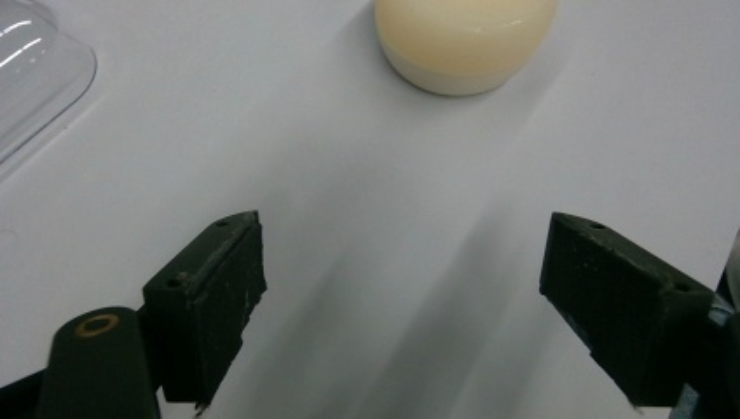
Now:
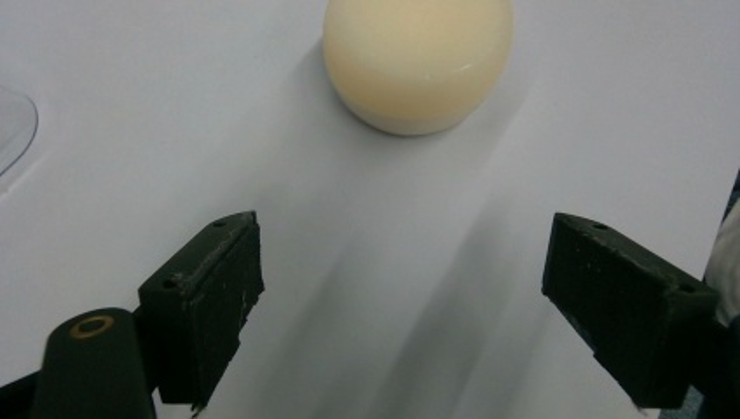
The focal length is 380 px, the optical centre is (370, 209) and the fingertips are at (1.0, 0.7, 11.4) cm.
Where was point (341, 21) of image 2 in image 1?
out of view
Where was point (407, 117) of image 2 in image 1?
[451, 73]
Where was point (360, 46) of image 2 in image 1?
out of view
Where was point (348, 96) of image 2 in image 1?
[394, 50]
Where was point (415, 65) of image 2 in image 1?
[465, 18]
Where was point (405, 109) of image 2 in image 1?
[451, 63]
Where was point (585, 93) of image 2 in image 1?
[620, 68]
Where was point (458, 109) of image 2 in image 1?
[502, 67]
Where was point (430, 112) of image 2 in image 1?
[474, 68]
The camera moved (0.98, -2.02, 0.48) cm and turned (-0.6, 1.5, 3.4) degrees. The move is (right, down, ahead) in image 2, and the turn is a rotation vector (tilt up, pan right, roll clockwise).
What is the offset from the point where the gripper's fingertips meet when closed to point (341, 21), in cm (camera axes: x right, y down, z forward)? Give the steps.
Match in image 1: out of view, so can't triangulate
Depth by eye ≈ 12.6 cm
Right of the camera = (x - centre x) × depth / focal length = (341 - 370) × 12.6 / 380 = -1.0 cm
Down from the camera = (y - centre y) × depth / focal length = (21 - 209) × 12.6 / 380 = -6.2 cm
Offset = (right, down, depth) - fingertips = (-1.0, -6.2, 12.6) - (1.0, 0.7, 11.4) = (-2.0, -6.9, 1.2) cm
Between the fingers? no
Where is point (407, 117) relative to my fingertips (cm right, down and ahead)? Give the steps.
Match in image 1: (451, 73)
Lens distortion: small
Without the rotation = (451, 73) rotated by (0.6, -1.5, -3.4) degrees = (433, 65)
Disparity in y = 65 - 117 = -52 px
Pixels from centre = 65 - 209 = -144 px
Depth = (focal length × move down - pixels from centre × move ahead) / disparity = (380 × (-2.02) - (-144) × 0.48) / (-52) = (-767.6 - (-69.12)) / (-52) = -698.48 / (-52) = 13.4 cm
Right of the camera = (x - centre x) × depth / focal length = (407 - 370) × 13.4 / 380 = 1.3 cm
Down from the camera = (y - centre y) × depth / focal length = (117 - 209) × 13.4 / 380 = -3.2 cm
Offset = (right, down, depth) - fingertips = (1.3, -3.2, 13.4) - (1.0, 0.7, 11.4) = (0.3, -3.9, 2.0) cm
Between the fingers? no
